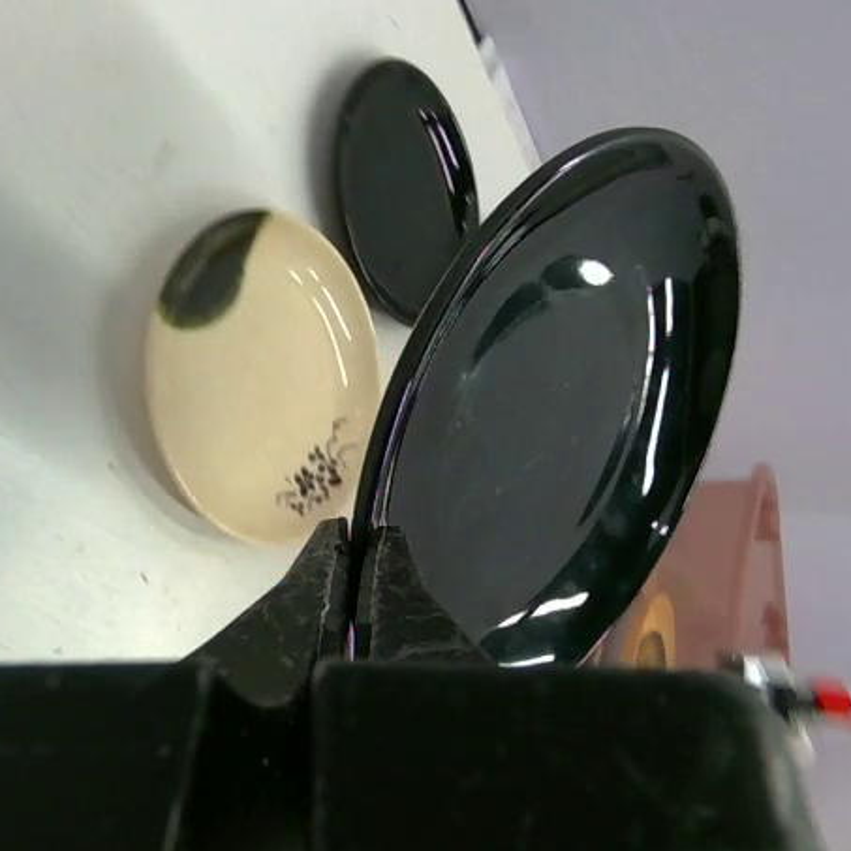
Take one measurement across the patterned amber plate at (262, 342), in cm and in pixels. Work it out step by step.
Real size ≈ 15.4 cm
Opposite edges: (263, 211), (263, 543)
Apparent size = 543 - 211 = 332 px
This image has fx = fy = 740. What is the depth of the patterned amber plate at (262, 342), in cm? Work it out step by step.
Distance from the camera = focal length × real size / apparent size = 740 × 15.4 / 332 = 34.3 cm
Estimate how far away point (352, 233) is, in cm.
38.6
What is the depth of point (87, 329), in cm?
27.2
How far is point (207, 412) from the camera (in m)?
0.316
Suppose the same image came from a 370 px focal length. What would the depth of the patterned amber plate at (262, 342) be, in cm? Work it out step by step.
Distance from the camera = focal length × real size / apparent size = 370 × 15.4 / 332 = 17.2 cm
